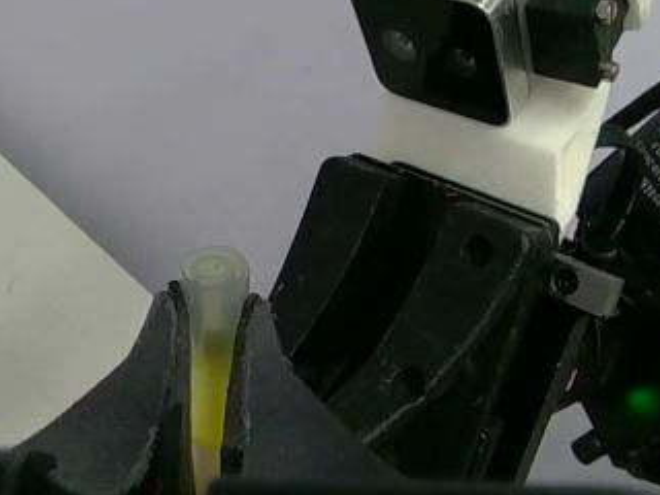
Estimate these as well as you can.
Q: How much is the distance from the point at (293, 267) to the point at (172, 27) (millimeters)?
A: About 568 mm apart.
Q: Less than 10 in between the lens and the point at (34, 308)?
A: No
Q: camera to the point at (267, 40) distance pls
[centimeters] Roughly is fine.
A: About 70 cm.
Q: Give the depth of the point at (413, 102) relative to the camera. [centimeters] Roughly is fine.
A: Somewhere near 22 cm.
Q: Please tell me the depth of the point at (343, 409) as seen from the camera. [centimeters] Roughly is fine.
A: Looks like 18 cm.
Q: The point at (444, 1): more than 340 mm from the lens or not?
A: No
